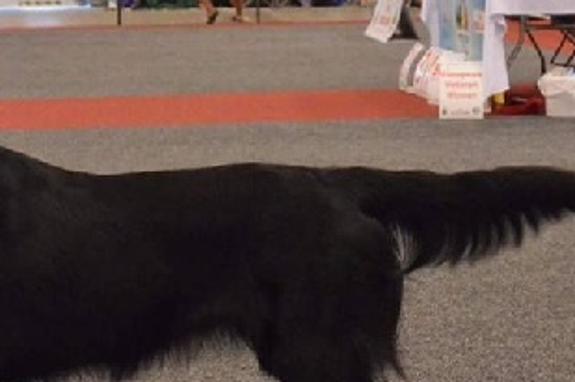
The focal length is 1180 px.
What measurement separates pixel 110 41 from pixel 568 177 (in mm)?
12408

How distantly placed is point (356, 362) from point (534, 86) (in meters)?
6.91

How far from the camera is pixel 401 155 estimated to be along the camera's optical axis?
6.09m

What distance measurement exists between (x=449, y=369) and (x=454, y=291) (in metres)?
0.75

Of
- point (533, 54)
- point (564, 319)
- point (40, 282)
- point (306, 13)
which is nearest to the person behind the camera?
point (40, 282)

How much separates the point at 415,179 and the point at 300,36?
41.1 feet

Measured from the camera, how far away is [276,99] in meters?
8.63

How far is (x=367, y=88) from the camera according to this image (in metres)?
9.16

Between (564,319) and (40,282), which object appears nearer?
(40,282)

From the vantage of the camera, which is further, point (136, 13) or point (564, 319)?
point (136, 13)

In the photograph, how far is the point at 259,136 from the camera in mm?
6813

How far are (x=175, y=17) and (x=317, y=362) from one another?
693 inches

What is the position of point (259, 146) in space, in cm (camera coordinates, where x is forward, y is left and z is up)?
(648, 15, 24)

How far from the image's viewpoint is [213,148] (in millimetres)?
6409

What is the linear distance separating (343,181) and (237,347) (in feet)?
1.10

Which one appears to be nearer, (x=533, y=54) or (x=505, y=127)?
(x=505, y=127)

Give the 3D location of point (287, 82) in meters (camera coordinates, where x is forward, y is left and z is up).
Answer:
(9.66, 0.00, 0.88)

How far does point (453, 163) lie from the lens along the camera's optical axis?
589 cm

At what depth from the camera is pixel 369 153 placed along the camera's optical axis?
6182 millimetres

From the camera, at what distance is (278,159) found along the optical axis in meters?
6.16

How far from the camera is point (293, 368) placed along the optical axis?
1.93 m

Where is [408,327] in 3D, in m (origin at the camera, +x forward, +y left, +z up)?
(3.37, -0.34, -0.39)

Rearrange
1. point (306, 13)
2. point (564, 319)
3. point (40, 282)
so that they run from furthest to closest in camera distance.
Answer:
1. point (306, 13)
2. point (564, 319)
3. point (40, 282)
